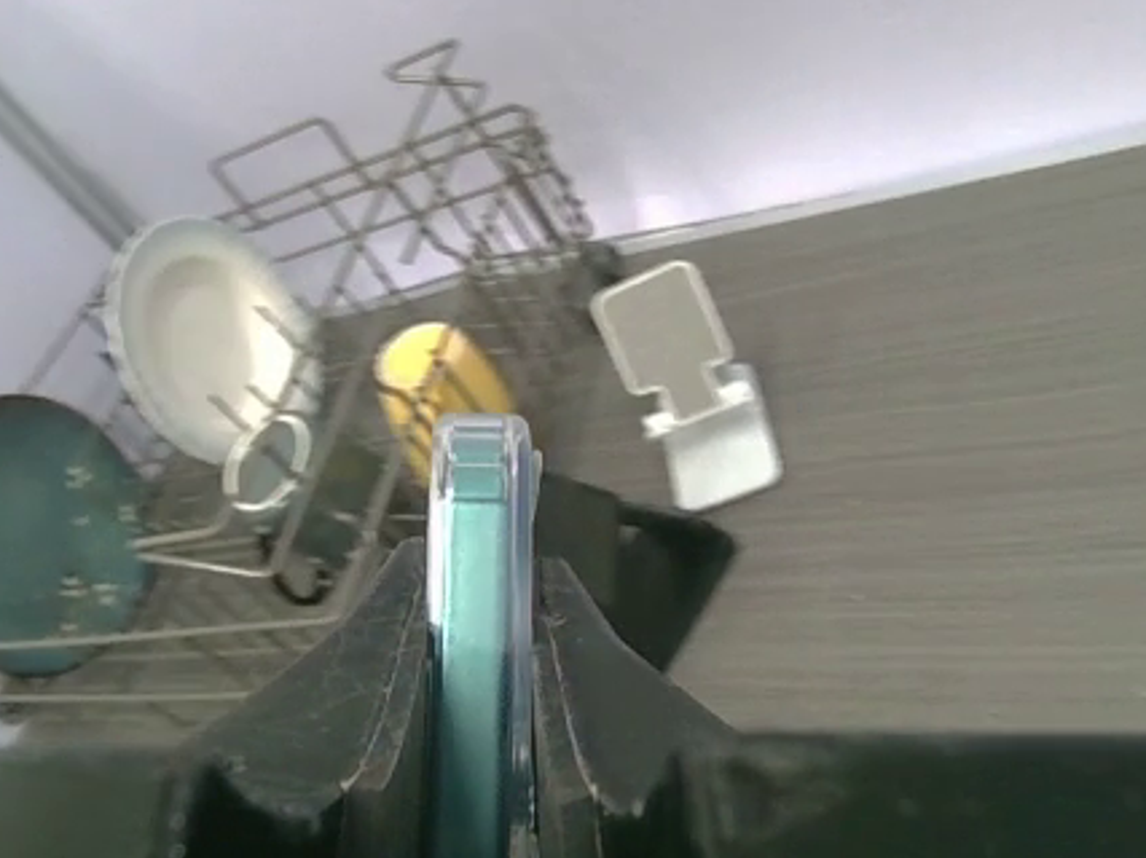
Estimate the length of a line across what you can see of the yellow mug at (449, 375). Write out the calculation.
Actual size ≈ 7.4 cm
Edges: (392, 426), (481, 348)
Apparent size = √((481 - 392)² + (426 - 348)²) = 118 px
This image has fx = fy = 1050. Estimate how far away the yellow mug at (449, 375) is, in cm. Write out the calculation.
Depth = focal length × actual size / apparent size = 1050 × 7.4 / 118 = 65.8 cm
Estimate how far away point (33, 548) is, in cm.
79.0
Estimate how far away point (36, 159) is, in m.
0.970
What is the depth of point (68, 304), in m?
0.993
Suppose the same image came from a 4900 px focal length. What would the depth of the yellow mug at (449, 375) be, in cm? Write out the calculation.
Depth = focal length × actual size / apparent size = 4900 × 7.4 / 118 = 307.3 cm
